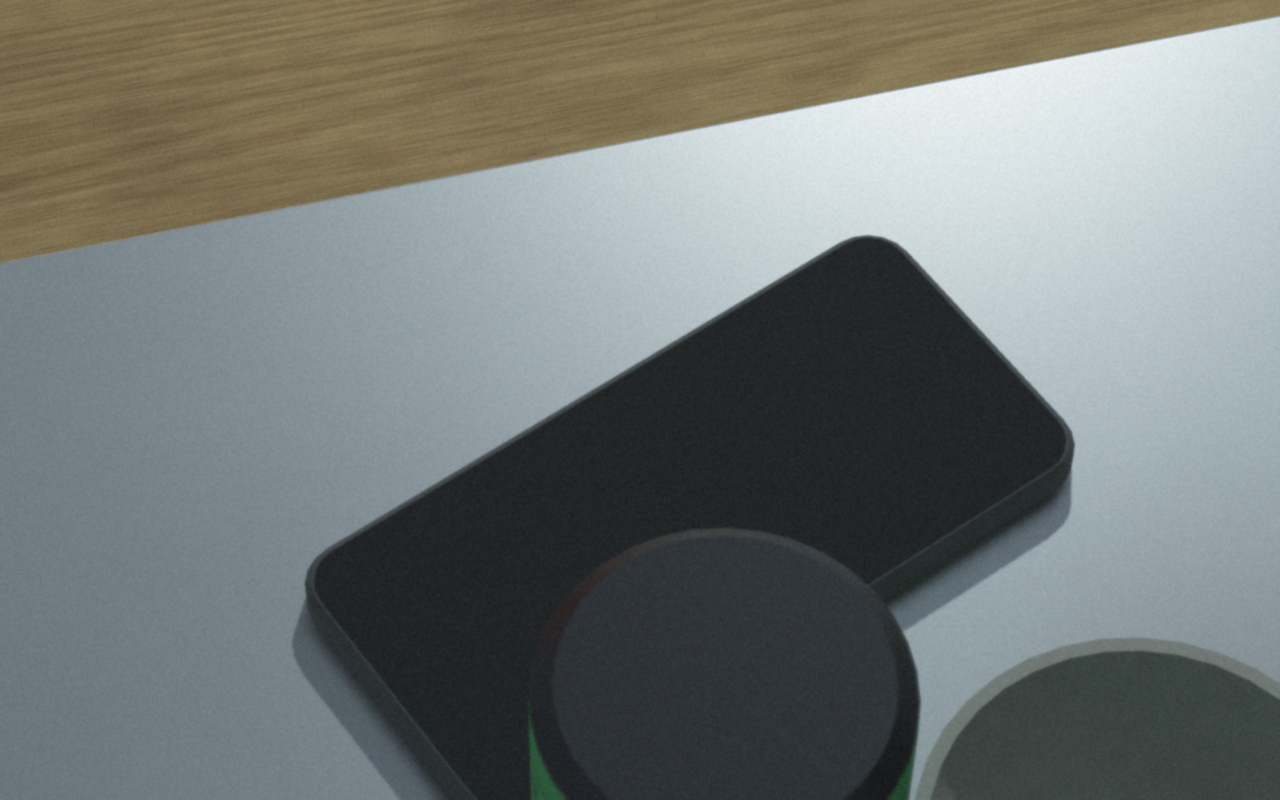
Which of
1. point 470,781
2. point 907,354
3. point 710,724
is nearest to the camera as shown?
point 710,724

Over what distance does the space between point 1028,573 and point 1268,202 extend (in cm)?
11.1

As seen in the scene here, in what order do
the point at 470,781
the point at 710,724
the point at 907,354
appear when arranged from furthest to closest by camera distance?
the point at 907,354 → the point at 470,781 → the point at 710,724

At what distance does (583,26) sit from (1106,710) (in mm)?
942

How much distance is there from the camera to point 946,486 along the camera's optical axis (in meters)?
0.819

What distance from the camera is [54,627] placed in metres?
0.808

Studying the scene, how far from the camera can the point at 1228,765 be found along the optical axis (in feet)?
2.574

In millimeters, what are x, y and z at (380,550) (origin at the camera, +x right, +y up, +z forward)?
(-53, -31, 809)

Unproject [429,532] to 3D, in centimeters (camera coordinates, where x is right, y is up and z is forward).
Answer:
(-4.3, -2.7, 81.2)

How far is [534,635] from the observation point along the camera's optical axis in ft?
2.621

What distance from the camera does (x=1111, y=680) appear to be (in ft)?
2.577

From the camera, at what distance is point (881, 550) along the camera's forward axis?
0.810 meters

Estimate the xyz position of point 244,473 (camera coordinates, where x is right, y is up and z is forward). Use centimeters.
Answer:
(-8.3, -1.5, 82.9)

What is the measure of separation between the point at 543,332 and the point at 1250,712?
0.174 metres

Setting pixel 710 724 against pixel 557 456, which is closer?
pixel 710 724

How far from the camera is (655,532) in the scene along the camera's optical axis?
0.812m

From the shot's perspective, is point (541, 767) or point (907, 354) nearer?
point (541, 767)

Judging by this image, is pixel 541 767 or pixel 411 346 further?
pixel 411 346

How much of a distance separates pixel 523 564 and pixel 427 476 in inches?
1.35

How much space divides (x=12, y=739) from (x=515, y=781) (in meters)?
0.102

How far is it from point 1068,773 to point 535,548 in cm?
11.8

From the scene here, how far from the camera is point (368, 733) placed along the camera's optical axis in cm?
79.5

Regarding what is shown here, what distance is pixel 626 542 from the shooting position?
2.661 feet
